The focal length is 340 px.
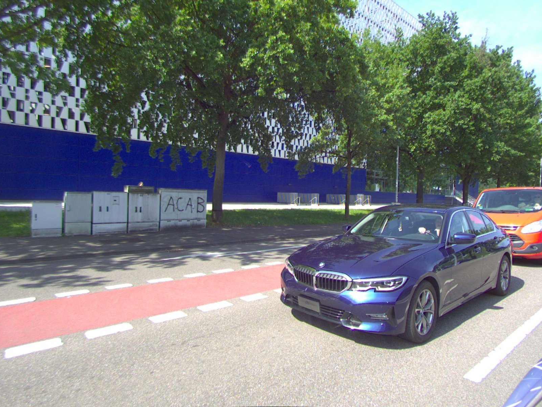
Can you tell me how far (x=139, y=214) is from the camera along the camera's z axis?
12.6m

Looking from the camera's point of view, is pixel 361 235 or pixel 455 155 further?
pixel 455 155

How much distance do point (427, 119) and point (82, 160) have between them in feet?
83.2

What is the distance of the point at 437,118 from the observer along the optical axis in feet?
77.4

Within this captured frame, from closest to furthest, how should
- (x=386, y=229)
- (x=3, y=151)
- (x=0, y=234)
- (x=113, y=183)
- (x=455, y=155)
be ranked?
(x=386, y=229) < (x=0, y=234) < (x=3, y=151) < (x=113, y=183) < (x=455, y=155)

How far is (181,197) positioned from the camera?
44.8 ft

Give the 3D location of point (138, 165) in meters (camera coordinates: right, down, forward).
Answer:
(-10.56, -2.93, 26.90)

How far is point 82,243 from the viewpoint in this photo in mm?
10103

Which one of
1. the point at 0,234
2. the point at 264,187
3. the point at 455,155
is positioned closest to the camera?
the point at 0,234

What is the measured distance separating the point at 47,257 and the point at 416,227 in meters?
8.34

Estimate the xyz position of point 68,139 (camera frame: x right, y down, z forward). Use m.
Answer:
(-14.22, -4.30, 23.78)

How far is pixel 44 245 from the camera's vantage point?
9.63 meters

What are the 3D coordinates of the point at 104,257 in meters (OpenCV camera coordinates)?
(-4.24, 1.34, 8.66)

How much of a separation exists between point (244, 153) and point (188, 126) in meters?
17.4

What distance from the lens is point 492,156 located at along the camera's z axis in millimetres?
26687

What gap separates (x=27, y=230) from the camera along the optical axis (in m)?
10.7

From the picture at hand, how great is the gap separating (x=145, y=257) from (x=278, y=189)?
2825 cm

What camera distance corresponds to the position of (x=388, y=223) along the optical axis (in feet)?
19.6

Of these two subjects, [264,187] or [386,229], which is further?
[264,187]

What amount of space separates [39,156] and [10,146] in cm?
162

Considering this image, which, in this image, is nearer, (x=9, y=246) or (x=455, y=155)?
(x=9, y=246)

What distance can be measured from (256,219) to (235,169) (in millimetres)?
15708

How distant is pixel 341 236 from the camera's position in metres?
4.81
